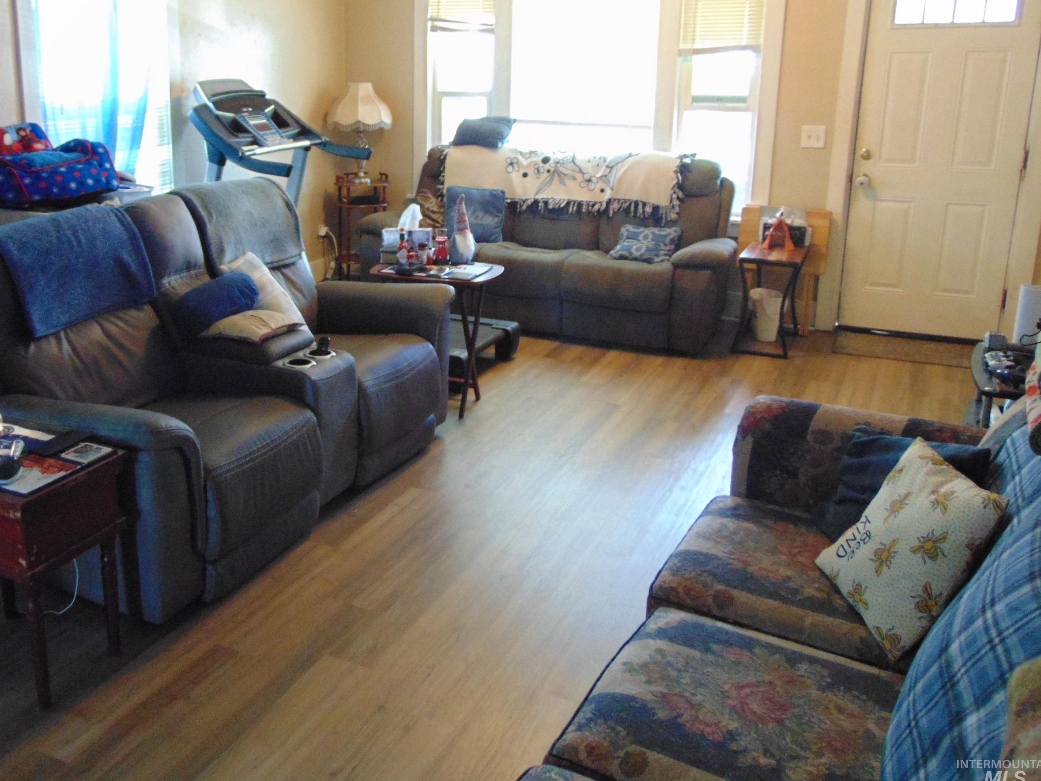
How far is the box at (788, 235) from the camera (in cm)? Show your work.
Opposite edges: (761, 239), (809, 239)
True size ≈ 27.7 cm
Size in pixels = 809 − 761 = 48 px
Focal length ≈ 980 px
Depth = focal length × true size / size in pixels = 980 × 27.7 / 48 = 565.5 cm
